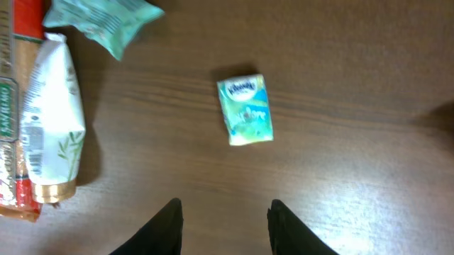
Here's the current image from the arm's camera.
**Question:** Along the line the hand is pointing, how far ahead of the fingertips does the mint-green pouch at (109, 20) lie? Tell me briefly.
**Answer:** The mint-green pouch at (109, 20): 20.8 cm.

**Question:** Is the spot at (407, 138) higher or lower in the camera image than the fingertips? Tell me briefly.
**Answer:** In the camera image, the spot at (407, 138) appears higher than the fingertips.

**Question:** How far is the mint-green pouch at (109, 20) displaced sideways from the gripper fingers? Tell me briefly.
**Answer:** From here, 13.0 cm to the left.

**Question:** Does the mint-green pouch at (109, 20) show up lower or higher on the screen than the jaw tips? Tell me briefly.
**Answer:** In the photo, the mint-green pouch at (109, 20) appears higher than the jaw tips.

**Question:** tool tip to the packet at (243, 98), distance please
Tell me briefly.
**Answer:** The packet at (243, 98) is 17.6 cm away.

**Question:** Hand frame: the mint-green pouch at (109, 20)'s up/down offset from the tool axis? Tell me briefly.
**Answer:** A correction of 7.4 cm up.

